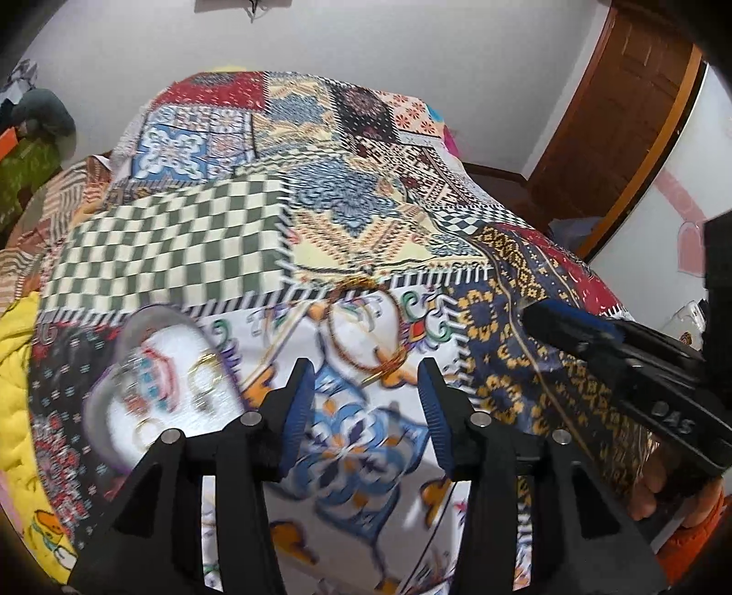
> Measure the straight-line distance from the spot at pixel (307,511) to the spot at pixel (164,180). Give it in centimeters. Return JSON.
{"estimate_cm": 41.2}
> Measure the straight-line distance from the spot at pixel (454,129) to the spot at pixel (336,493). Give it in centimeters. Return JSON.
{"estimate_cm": 185.7}
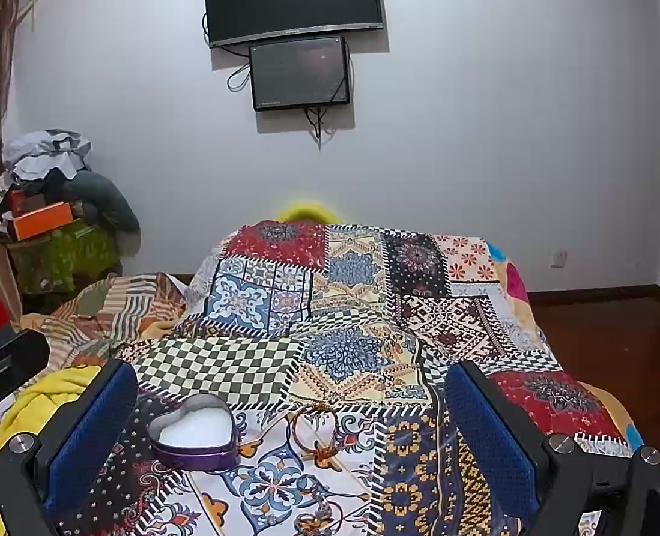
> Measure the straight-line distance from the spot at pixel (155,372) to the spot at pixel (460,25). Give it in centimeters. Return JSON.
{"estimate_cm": 162.8}
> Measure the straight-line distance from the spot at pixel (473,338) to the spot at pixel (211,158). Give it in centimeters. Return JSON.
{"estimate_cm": 136.2}
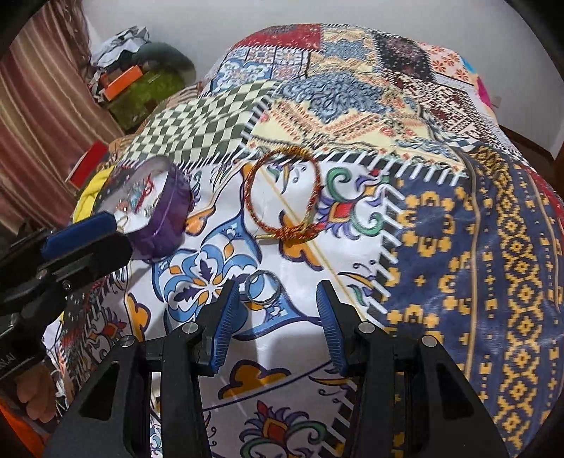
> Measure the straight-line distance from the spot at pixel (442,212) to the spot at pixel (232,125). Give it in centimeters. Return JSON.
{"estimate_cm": 17.8}
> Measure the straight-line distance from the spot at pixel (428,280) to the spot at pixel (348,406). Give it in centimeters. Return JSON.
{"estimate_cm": 8.5}
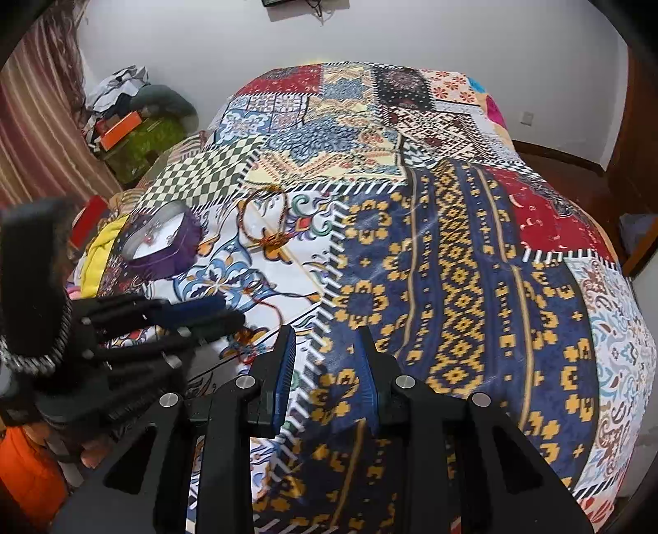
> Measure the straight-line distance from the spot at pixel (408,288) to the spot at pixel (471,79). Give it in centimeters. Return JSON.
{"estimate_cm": 72.2}
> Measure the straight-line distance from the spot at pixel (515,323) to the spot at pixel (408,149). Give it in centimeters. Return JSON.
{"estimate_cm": 32.8}
